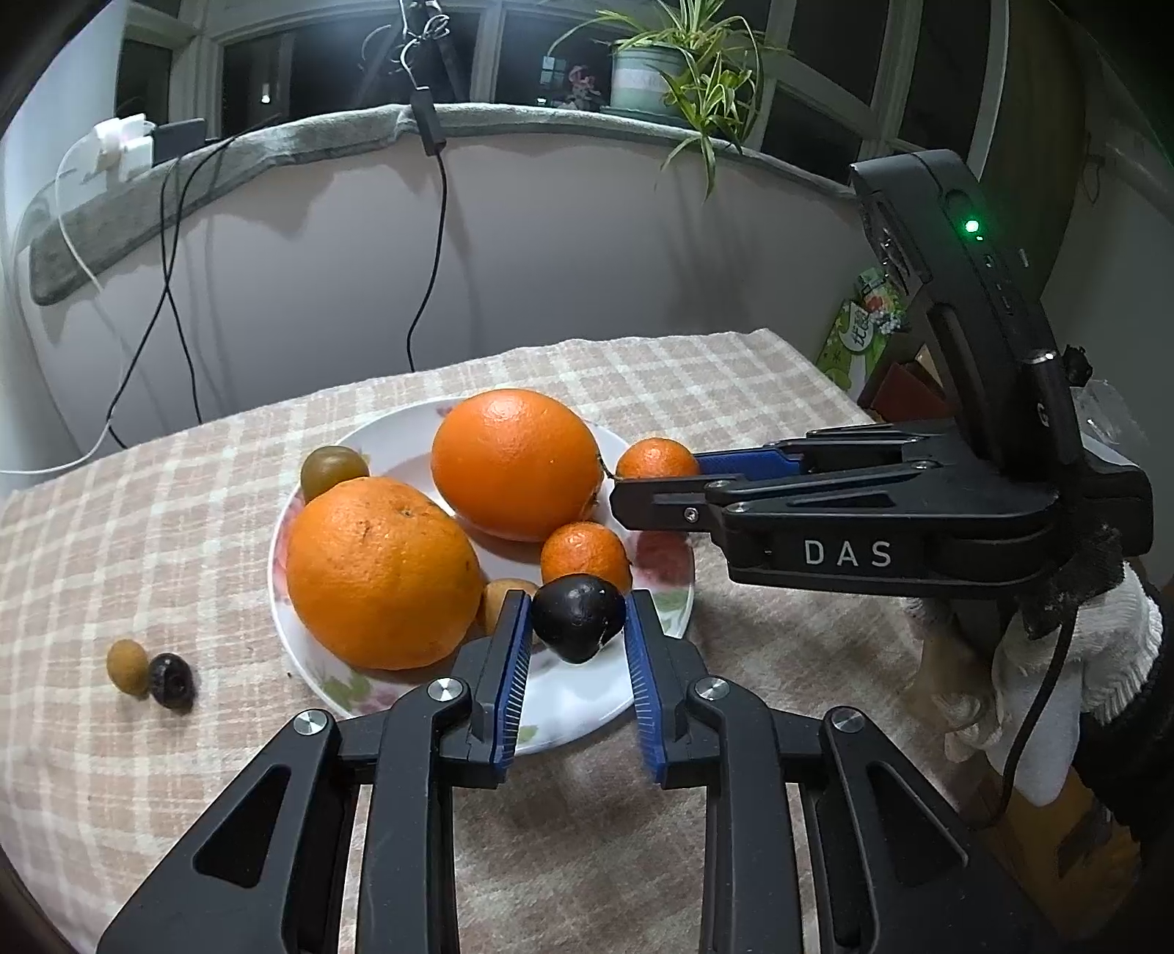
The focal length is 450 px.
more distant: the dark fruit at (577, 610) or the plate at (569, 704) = plate
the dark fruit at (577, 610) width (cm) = 2.4
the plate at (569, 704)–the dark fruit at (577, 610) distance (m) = 0.049
